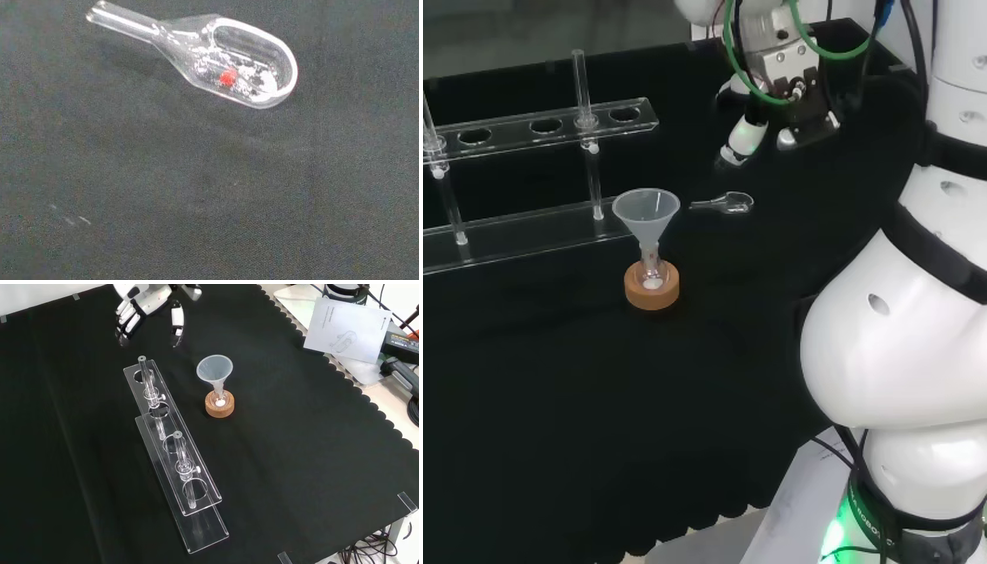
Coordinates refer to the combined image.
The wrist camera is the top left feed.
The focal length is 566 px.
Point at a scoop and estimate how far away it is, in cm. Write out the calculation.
Location: (213, 66)
Opposite edges: (92, 6), (296, 84)
Apparent size = sqrt((296 - 92)^2 + (84 - 6)^2) = 218 px
Real size: about 10.9 cm
Depth = focal length * real size / apparent size = 566 * 10.9 / 218 = 28.3 cm
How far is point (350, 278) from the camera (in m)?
0.250
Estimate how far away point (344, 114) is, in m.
0.291
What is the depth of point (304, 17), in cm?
31.8
